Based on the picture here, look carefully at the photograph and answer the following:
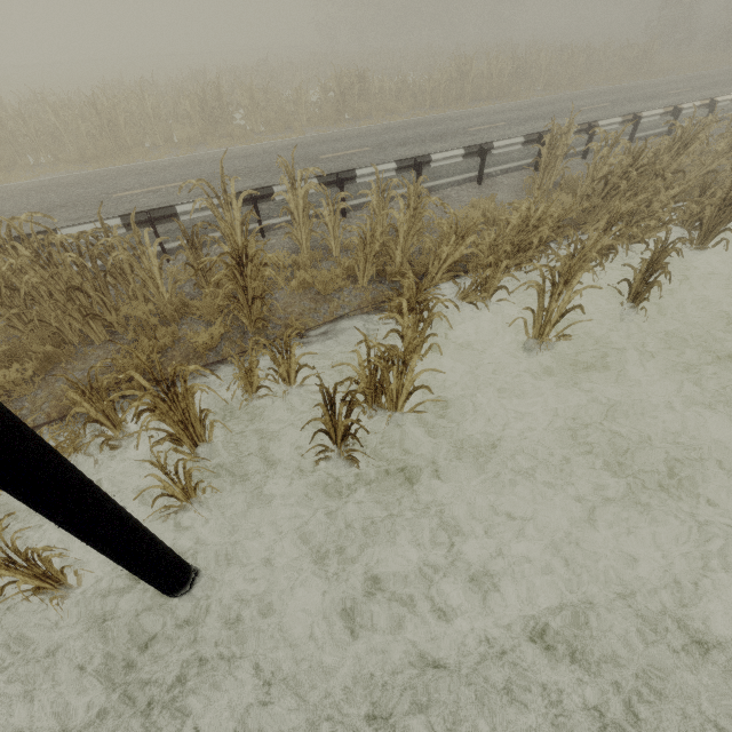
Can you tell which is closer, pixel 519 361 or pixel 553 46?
pixel 519 361

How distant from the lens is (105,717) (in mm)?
3006

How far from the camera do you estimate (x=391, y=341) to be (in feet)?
20.6

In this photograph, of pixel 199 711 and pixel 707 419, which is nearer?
pixel 199 711

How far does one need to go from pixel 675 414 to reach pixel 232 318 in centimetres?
673

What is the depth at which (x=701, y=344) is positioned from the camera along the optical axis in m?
6.19

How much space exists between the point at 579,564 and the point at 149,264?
20.9ft

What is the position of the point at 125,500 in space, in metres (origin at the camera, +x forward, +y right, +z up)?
(4.35, -2.86, -1.60)

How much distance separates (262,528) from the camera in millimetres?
4098

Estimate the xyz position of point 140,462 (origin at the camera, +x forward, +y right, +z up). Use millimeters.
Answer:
(4715, -2910, -1245)

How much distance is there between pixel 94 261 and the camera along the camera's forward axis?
199 inches

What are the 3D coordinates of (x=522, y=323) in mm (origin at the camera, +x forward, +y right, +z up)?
(6801, 2901, 797)

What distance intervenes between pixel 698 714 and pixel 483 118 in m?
17.4

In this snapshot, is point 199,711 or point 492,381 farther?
point 492,381

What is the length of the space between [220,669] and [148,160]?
48.9 feet

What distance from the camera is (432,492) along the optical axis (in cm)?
439

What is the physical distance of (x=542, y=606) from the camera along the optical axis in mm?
3529

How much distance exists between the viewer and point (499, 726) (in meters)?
2.94

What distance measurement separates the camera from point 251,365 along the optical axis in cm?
445

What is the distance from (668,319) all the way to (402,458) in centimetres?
582

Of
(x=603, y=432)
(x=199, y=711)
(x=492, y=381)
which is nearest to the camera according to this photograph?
(x=199, y=711)

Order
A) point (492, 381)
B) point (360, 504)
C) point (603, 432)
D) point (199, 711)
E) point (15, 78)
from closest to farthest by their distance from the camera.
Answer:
point (199, 711)
point (360, 504)
point (603, 432)
point (492, 381)
point (15, 78)
